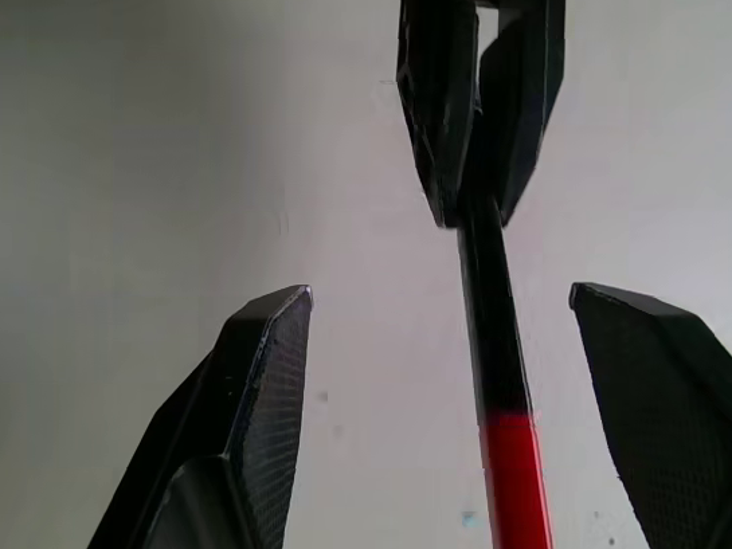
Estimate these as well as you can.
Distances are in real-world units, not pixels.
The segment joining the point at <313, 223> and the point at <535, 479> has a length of 129 mm.
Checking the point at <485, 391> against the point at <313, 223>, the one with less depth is the point at <485, 391>.
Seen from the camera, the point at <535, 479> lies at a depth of 87 mm.
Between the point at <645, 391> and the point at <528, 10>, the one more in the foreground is the point at <645, 391>.
